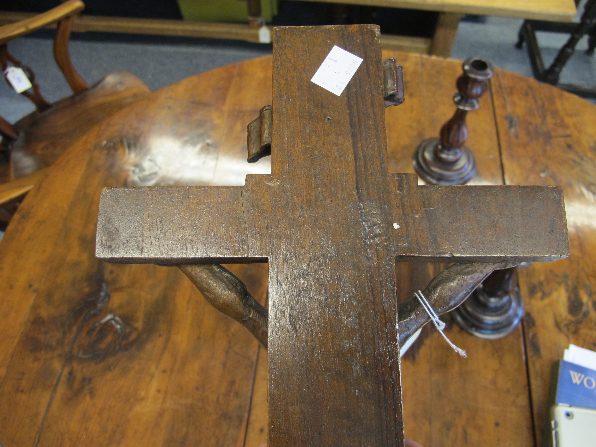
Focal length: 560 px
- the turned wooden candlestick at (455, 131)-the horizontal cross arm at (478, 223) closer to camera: The horizontal cross arm
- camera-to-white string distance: 16.8 inches
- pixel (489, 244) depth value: 16.7 inches
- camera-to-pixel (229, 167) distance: 27.3 inches
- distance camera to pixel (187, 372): 22.3 inches
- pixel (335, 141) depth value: 17.7 inches
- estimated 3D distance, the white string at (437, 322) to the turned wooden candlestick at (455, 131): 11.4 inches
